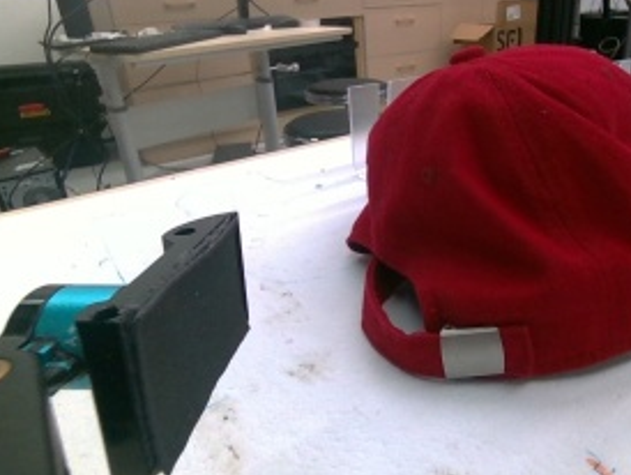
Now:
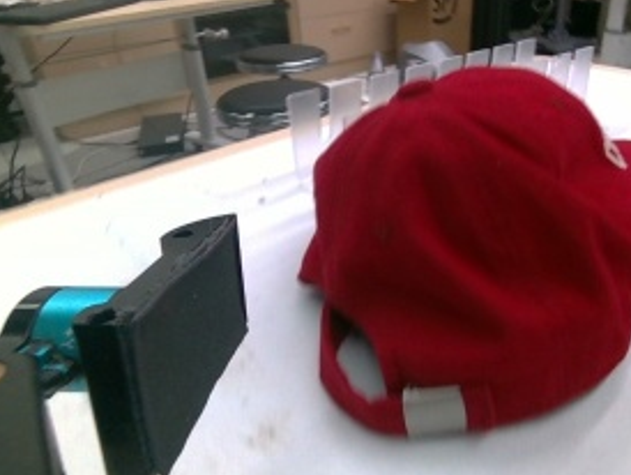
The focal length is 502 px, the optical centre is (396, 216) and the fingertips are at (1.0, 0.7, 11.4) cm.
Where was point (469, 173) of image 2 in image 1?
[515, 120]
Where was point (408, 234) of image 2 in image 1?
[453, 177]
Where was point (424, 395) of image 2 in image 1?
[462, 330]
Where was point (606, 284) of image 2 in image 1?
out of view
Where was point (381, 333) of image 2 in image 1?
[422, 274]
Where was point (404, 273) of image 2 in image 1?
[447, 216]
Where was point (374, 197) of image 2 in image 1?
[422, 146]
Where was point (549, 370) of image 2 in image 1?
[591, 317]
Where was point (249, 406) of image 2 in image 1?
[292, 346]
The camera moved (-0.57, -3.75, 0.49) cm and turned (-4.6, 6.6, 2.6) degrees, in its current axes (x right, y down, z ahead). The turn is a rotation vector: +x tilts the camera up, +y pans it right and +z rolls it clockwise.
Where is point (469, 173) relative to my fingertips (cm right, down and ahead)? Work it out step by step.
Match in image 1: (515, 120)
Lens distortion: small
Corrected for the turn = (515, 120) rotated by (4.6, -6.6, -2.6) degrees = (452, 76)
Shift in y = 76 − 173 = -97 px
Pixels from centre = 76 − 216 = -140 px
Depth = (focal length × move down − pixels from centre × move ahead) ÷ shift = (502 × (-3.75) − (-140) × 0.49) ÷ (-97) = (-1882.5 − (-68.6)) ÷ (-97) = -1813.9 ÷ (-97) = 18.7 cm
Right of the camera = (x − centre x) × depth ÷ focal length = (469 − 396) × 18.7 ÷ 502 = 2.7 cm
Down from the camera = (y − centre y) × depth ÷ focal length = (173 − 216) × 18.7 ÷ 502 = -1.6 cm
From the fingertips = (right, down, depth) − fingertips = (2.7, -1.6, 18.7) − (1.0, 0.7, 11.4) = (1.7, -2.3, 7.3) cm
Between the fingers? no
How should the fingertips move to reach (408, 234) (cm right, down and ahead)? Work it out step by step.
Match in image 1: (453, 177)
Lens distortion: small
Corrected for the turn = (453, 177) rotated by (4.6, -6.6, -2.6) degrees = (392, 135)
Shift in y = 135 − 234 = -99 px
Pixels from centre = 135 − 216 = -81 px
Depth = (focal length × move down − pixels from centre × move ahead) ÷ shift = (502 × (-3.75) − (-81) × 0.49) ÷ (-99) = (-1882.5 − (-39.69)) ÷ (-99) = -1842.81 ÷ (-99) = 18.6 cm
Right of the camera = (x − centre x) × depth ÷ focal length = (408 − 396) × 18.6 ÷ 502 = 0.4 cm
Down from the camera = (y − centre y) × depth ÷ focal length = (234 − 216) × 18.6 ÷ 502 = 0.7 cm
From the fingertips = (right, down, depth) − fingertips = (0.4, 0.7, 18.6) − (1.0, 0.7, 11.4) = (-0.6, 0.0, 7.2) cm
Between the fingers? no
